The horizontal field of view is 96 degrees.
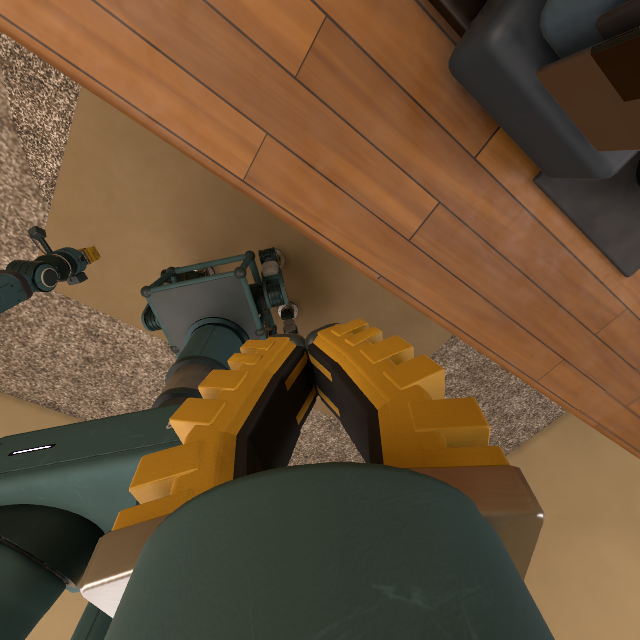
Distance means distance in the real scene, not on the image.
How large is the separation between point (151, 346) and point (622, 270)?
1651 mm

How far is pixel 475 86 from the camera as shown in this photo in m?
0.30

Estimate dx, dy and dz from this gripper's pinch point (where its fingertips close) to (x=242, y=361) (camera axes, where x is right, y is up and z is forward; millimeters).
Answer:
(-24, 7, -14)

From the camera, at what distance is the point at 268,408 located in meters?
0.09

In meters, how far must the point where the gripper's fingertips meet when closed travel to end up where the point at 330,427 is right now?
1.78

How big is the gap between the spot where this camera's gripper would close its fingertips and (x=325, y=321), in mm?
1308

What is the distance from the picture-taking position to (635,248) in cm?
41.4

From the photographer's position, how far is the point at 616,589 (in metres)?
1.33

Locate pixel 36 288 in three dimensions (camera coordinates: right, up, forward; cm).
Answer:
(-63.2, 7.0, 64.2)

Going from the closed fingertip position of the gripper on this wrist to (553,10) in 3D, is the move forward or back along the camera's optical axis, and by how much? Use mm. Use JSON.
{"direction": "forward", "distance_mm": 93}

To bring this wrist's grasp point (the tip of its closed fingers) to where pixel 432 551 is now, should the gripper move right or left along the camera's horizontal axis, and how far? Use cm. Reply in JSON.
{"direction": "right", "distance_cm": 1.7}

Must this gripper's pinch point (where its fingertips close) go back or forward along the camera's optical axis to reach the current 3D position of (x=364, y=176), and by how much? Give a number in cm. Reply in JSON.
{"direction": "forward", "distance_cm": 24.1}

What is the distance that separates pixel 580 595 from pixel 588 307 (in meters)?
1.87

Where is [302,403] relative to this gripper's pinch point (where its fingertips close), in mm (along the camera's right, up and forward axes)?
(-4, -10, -6)

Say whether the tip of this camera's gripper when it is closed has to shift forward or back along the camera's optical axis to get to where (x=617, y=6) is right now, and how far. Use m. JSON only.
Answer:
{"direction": "forward", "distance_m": 0.060}

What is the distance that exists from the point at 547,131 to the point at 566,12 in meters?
0.10

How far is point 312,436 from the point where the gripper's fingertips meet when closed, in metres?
1.83

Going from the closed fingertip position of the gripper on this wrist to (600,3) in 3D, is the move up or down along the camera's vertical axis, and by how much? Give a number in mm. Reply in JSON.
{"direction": "up", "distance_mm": 221}

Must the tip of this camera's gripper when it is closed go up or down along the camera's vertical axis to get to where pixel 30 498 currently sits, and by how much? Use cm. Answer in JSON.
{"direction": "down", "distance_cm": 21.0}

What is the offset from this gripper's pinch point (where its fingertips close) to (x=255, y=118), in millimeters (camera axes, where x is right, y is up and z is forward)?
(-69, 248, 207)
